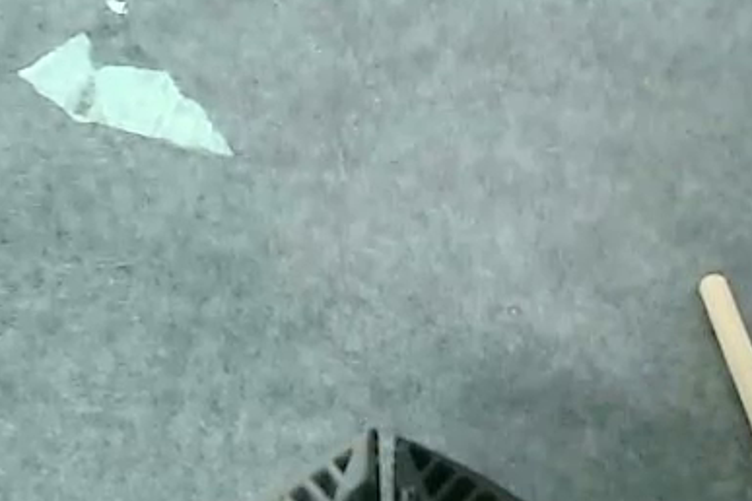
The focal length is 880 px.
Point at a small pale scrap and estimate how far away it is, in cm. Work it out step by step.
Location: (125, 96)
Edge pixels: (40, 58), (230, 148)
Size in the image = √((230 - 40)² + (148 - 58)²) = 210 px
Real size ≈ 4.0 cm
Depth = focal length · real size / size in the image = 880 · 4.0 / 210 = 16.8 cm
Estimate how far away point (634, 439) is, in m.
0.158
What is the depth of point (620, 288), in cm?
16.3
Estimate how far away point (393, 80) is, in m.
0.168
